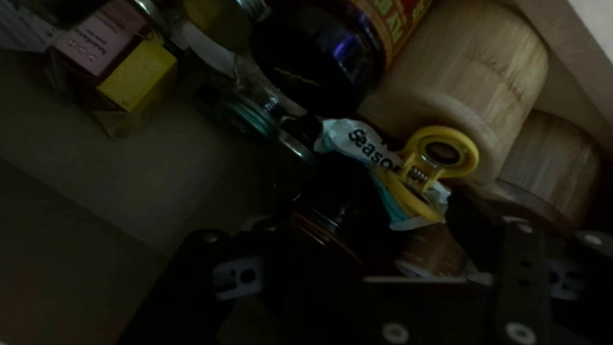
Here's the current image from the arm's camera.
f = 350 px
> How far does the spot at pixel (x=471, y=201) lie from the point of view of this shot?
14.2 centimeters.
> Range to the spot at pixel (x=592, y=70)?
17.7 centimeters.
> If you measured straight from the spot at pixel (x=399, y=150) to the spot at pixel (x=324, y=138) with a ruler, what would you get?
4.4 centimeters.
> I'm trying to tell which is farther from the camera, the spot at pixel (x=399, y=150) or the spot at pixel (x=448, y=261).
The spot at pixel (x=448, y=261).
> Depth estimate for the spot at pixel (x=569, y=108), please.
20.8 centimeters.
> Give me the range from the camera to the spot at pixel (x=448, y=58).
17.0 centimeters.
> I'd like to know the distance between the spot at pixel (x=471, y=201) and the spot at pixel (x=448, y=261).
16.3 centimeters.
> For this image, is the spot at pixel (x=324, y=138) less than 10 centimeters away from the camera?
Nope.
